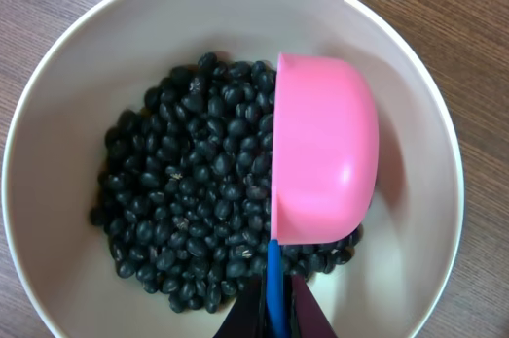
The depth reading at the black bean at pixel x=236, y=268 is 0.16 m.
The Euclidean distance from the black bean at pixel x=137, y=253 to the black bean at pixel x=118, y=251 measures 0.01 m.
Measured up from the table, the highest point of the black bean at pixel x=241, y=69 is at 0.05 m.
